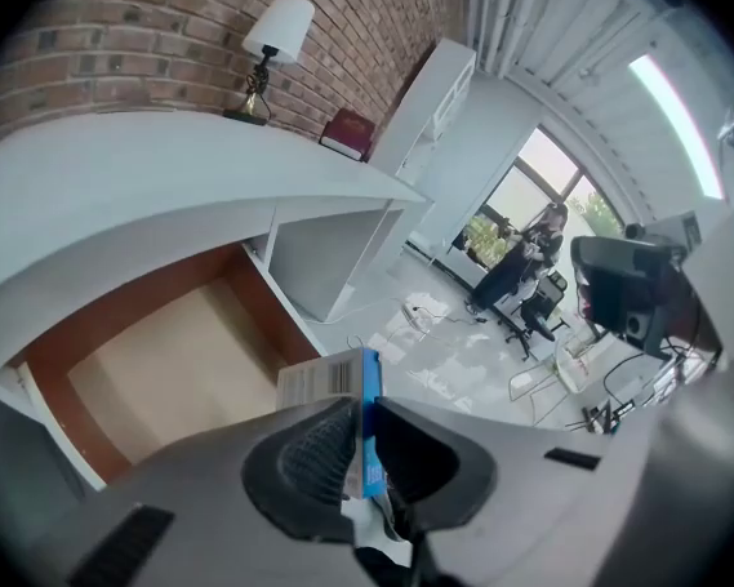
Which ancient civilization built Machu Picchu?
The Inca civilization built Machu Picchu in the 15th century.
how far is it the red book seen at x=347, y=133 to the point at x=476, y=182
206 centimeters
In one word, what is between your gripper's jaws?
Box
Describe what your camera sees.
A gripper is in front of an open, empty drawer in a white desk, with a lamp and a dark red book on top and a person standing near a window in the background.
camera to the point at x=385, y=418 distance pls
9 centimeters
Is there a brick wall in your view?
Yes, there is a brick wall behind the white furniture.
